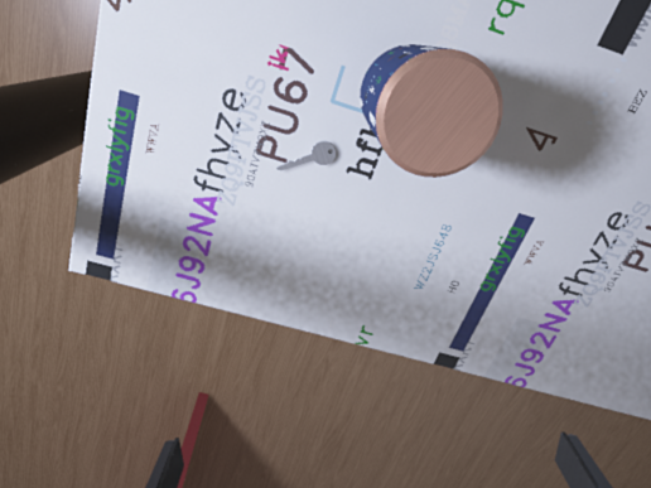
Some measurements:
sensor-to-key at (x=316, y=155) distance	0.38 m
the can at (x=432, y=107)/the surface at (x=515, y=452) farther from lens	the surface at (x=515, y=452)
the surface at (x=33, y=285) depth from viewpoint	1.36 m
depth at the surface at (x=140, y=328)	1.44 m
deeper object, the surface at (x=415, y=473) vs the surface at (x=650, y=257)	the surface at (x=415, y=473)
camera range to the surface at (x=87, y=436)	1.62 m
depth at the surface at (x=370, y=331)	0.46 m
